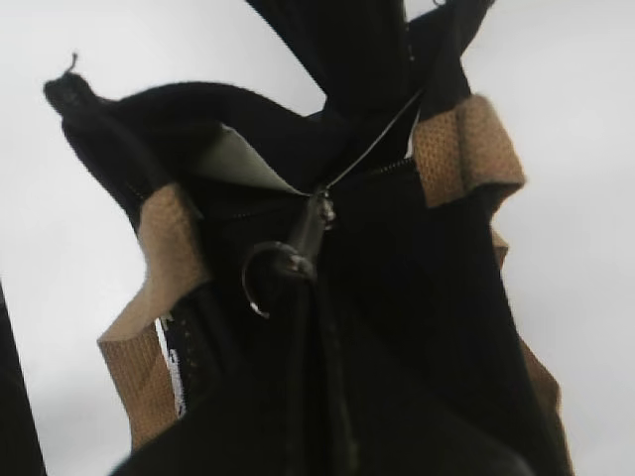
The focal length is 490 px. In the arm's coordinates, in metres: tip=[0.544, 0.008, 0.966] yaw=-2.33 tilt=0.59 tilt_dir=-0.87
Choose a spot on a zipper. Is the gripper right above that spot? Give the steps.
Zipper: pixel (395, 167)
Spot straight below the gripper: (287, 306)
Error right in the image ≈ 0.022 m
Error up in the image ≈ 0.040 m
Image right, in the arm's axes = (cos(yaw), sin(yaw)) = (cos(-2.33), sin(-2.33)) = (-0.688, -0.725)
Image up, in the arm's axes = (-sin(yaw), cos(yaw)) = (0.725, -0.688)
Move = error right × image right + error up × image up = 0.022 × (-0.688, -0.725) + 0.040 × (0.725, -0.688) = (0.014, -0.043) m
Goal = tip + move = (0.544, 0.008) + (0.014, -0.043) = (0.558, -0.035) m
Length of the move = √(0.014² + (-0.043)²) = 0.045 m
Lined up (within 0.02 m)? 0.045 ≥ 0.02, so no
